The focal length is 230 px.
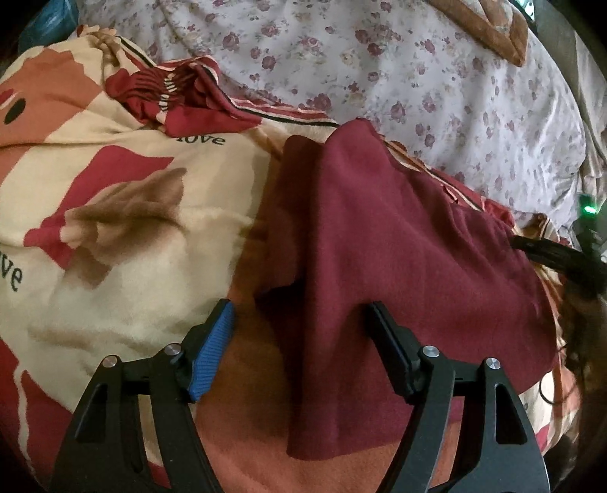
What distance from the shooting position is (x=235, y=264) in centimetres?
13.4

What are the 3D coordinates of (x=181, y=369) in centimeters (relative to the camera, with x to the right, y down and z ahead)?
(-4.2, 4.2, 6.7)

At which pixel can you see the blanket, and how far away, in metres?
(114,235), 0.117 metres

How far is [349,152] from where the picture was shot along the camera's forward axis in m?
0.170

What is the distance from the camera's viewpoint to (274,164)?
0.216m

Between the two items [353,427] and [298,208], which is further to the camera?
[298,208]

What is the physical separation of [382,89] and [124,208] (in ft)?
1.094

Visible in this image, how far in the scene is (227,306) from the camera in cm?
10.6

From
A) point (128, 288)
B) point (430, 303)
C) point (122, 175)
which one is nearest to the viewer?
point (128, 288)

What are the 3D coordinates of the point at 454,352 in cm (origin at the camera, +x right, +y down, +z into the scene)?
(9.8, 6.6, 11.5)

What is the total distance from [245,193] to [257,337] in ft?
0.357

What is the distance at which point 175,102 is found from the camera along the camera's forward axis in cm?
22.0

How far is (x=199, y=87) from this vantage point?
8.83 inches

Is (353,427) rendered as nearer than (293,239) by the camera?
Yes

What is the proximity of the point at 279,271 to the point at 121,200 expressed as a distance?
0.455 ft

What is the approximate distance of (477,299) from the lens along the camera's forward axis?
0.130 metres

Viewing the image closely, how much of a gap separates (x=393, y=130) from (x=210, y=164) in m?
0.257

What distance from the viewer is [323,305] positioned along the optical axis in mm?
104
